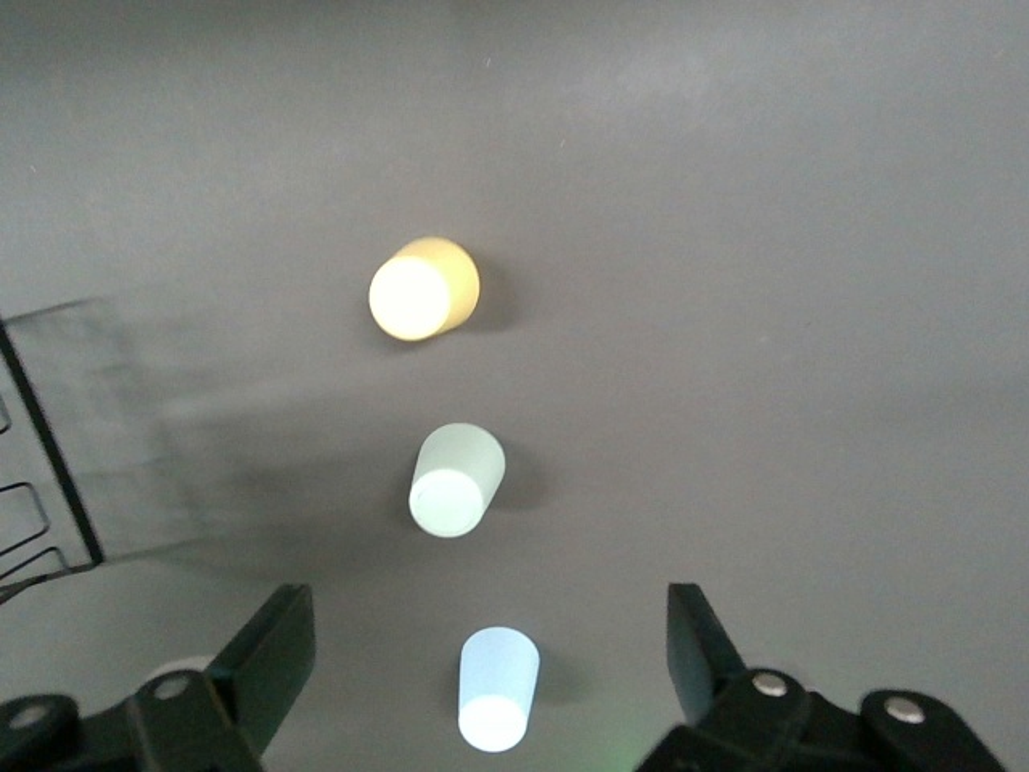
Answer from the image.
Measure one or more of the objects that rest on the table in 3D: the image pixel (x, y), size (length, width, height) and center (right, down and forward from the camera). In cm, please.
- yellow cylinder: [428, 288], [6.8, 6.4, 8.6], [-6.5, -7.6, 46.9] cm
- light blue cylinder: [499, 674], [6.6, 5.4, 9.3], [-1.3, 26.6, 55.7] cm

